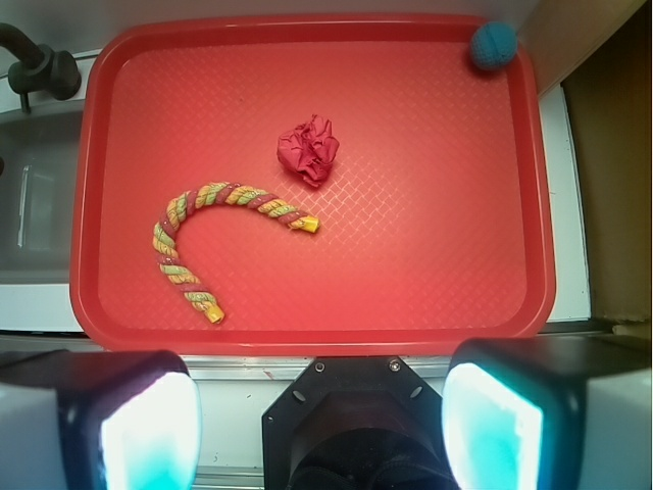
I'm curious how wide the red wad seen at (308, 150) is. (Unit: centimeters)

4.3

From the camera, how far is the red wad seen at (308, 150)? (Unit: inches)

10.5

